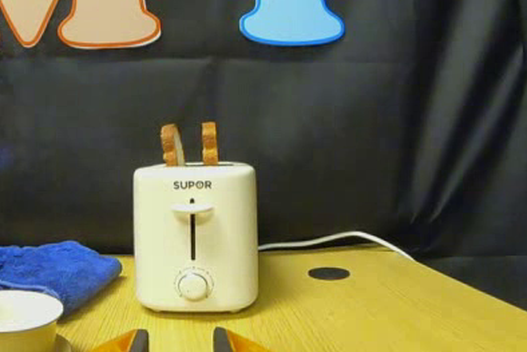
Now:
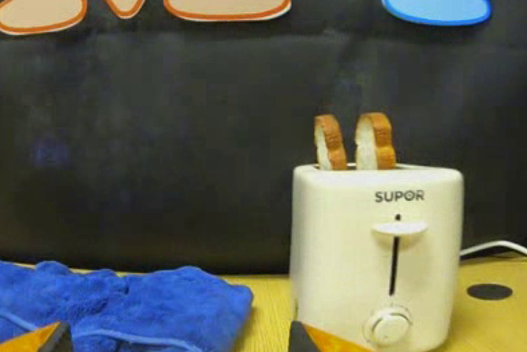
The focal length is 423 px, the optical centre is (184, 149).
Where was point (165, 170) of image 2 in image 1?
[58, 168]
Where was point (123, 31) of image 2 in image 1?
[27, 57]
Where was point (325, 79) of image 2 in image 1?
[187, 94]
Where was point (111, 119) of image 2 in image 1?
[17, 127]
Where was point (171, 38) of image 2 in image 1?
[66, 62]
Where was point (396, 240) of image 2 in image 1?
[192, 217]
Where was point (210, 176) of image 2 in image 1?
[94, 172]
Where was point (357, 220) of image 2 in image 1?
[164, 203]
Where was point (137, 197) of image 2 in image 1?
[38, 189]
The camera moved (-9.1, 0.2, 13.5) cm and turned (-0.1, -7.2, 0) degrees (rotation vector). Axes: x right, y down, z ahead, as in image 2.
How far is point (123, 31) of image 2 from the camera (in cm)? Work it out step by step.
Match in image 1: (27, 57)
Lens distortion: too large to triangulate
Estimated depth ≈ 50.6 cm
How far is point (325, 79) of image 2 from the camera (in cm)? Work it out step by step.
Match in image 1: (187, 94)
Lens distortion: too large to triangulate
Estimated depth ≈ 49.8 cm
